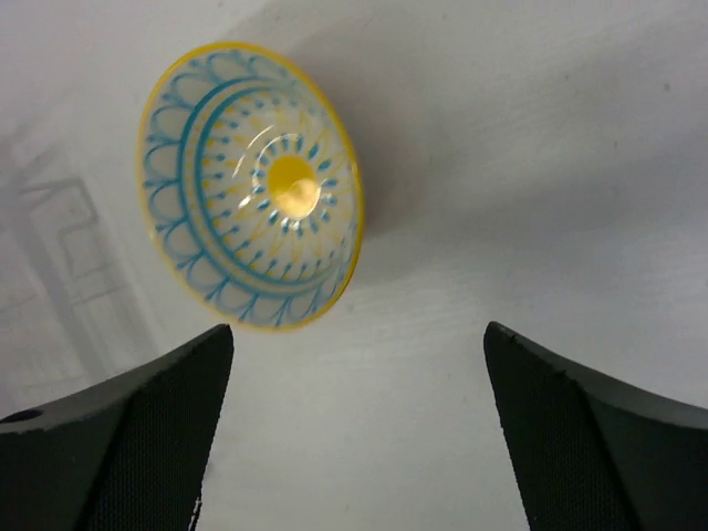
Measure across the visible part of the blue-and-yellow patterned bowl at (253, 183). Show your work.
Actual size: about 11.9 cm
Edges: (204, 48), (297, 325)
Apparent size = sqrt((297 - 204)^2 + (325 - 48)^2) = 292 px
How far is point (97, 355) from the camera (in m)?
0.377
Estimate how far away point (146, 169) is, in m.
0.205
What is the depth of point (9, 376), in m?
0.474
